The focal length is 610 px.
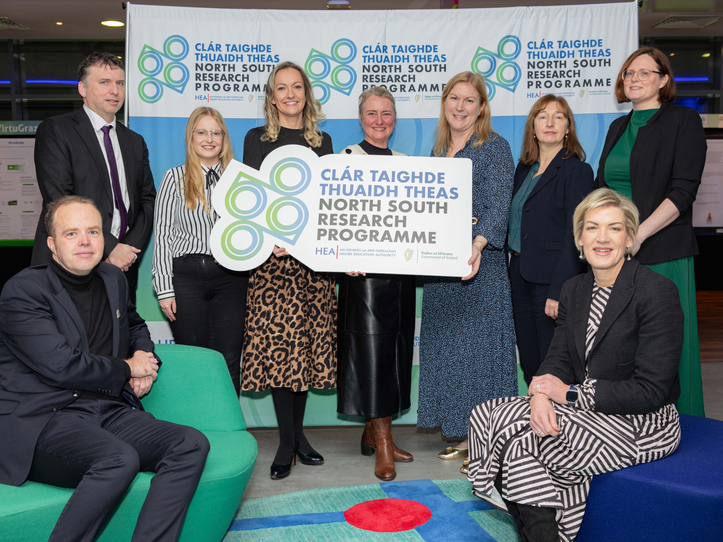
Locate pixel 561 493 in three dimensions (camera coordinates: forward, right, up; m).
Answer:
(2.13, 0.69, -0.77)

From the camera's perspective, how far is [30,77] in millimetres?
9141

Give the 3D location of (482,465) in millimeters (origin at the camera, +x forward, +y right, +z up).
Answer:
(2212, 438, -702)

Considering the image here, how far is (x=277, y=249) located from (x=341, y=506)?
49.5 inches

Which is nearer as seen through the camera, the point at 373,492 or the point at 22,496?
the point at 22,496

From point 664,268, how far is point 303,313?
1806 mm

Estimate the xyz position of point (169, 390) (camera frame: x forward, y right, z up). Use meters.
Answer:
(2.65, -0.83, -0.52)

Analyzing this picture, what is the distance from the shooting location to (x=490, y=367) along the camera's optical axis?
326 centimetres

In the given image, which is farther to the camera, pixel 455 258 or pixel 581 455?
pixel 455 258

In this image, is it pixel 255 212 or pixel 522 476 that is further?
pixel 255 212

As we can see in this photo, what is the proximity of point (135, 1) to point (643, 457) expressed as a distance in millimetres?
5817

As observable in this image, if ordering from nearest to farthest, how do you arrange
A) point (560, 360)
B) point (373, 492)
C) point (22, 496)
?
point (22, 496) → point (560, 360) → point (373, 492)

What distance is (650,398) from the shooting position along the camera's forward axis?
2.07 meters

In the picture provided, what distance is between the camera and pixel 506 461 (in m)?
2.09

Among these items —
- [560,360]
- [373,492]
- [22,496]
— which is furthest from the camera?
[373,492]

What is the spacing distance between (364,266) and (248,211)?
2.13 feet

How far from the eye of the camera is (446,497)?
285cm

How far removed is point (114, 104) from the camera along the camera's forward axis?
10.7 ft

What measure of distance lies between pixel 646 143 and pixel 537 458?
5.75ft

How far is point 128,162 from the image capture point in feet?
10.9

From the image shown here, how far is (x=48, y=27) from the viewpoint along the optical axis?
834 centimetres

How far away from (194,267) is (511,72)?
235cm

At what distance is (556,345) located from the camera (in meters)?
2.40
